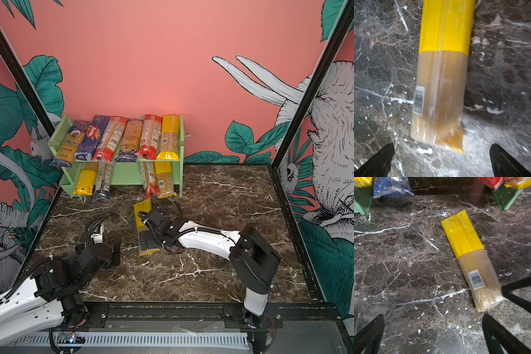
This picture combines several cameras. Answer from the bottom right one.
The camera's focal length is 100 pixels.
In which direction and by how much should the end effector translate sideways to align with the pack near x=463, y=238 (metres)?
Right by 0.091 metres.
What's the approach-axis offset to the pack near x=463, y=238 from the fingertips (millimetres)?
216 millimetres.
